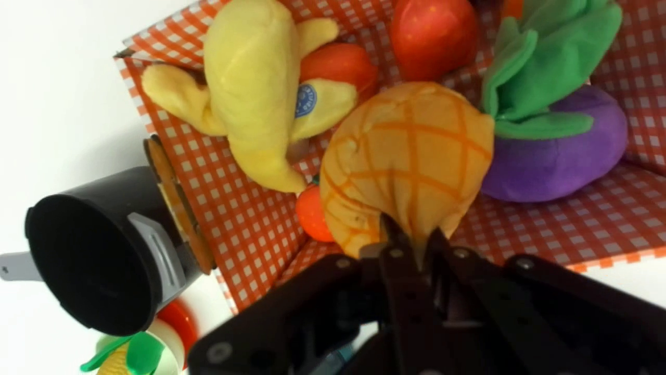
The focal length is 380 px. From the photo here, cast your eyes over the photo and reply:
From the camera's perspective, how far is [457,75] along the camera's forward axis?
0.244 metres

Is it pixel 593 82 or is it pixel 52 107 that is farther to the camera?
pixel 52 107

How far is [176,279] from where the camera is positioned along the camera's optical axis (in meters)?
0.256

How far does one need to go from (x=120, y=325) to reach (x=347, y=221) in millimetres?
221

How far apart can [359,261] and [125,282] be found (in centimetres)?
28.9

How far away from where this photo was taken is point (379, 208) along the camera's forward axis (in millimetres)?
154

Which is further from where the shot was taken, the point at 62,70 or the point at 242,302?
the point at 62,70

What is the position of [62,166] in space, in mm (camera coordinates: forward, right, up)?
(351, -250, 20)

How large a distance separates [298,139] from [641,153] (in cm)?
19.3

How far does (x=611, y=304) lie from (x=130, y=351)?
35.5 cm

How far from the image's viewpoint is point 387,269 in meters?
0.116

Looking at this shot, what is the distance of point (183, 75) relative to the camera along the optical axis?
220 mm

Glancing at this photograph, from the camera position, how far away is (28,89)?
1.106 feet

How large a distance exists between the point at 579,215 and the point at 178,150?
0.728 feet

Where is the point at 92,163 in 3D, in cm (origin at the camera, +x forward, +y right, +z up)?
(34.2, -21.7, 2.2)

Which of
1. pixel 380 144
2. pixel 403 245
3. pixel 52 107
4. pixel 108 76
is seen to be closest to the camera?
pixel 403 245

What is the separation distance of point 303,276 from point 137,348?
297mm

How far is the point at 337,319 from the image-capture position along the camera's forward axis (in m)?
0.123

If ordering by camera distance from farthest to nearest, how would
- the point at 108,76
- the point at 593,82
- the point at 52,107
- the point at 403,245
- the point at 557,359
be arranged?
the point at 52,107 > the point at 108,76 > the point at 593,82 > the point at 403,245 > the point at 557,359

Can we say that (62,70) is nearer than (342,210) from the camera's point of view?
No

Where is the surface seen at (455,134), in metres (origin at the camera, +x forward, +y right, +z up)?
(0.151, 0.048, 0.021)

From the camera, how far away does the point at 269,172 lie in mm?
232

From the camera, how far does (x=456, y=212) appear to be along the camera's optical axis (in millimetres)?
152
